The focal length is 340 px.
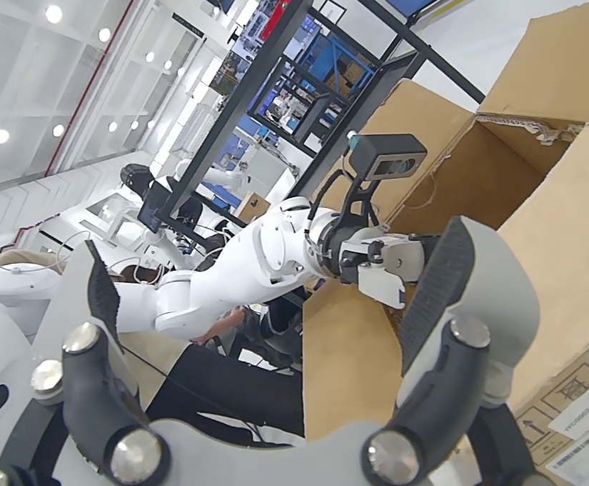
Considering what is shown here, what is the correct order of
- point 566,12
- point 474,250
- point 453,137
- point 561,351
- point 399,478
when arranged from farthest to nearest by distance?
point 453,137 → point 566,12 → point 561,351 → point 474,250 → point 399,478

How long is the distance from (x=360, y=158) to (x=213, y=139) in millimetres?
698

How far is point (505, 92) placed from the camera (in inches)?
14.56

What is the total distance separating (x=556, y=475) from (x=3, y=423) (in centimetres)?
51.7

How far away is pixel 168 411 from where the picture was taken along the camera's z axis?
3.046 feet

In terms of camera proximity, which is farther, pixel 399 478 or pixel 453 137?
pixel 453 137

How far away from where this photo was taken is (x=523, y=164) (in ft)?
1.453

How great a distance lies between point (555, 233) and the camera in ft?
0.797

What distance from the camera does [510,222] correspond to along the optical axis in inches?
11.13

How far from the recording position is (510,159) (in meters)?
0.440

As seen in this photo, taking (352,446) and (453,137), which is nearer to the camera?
(352,446)

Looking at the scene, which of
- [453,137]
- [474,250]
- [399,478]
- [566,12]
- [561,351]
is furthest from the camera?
[453,137]

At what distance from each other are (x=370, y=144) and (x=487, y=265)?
0.814ft

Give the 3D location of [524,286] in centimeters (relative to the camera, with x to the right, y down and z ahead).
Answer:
(5.3, 1.1, 8.2)

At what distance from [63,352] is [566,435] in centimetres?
28.8

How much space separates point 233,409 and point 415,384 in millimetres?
1024

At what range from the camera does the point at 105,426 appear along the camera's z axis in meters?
0.066

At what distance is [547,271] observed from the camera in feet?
0.773

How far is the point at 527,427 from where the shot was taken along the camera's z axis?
221 millimetres

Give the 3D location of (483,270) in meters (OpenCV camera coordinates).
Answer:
(0.043, 0.007, 0.081)

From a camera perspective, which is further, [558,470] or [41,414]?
[558,470]

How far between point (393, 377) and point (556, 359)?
145 mm

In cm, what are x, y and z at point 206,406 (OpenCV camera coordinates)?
(-23.7, 43.8, 96.3)
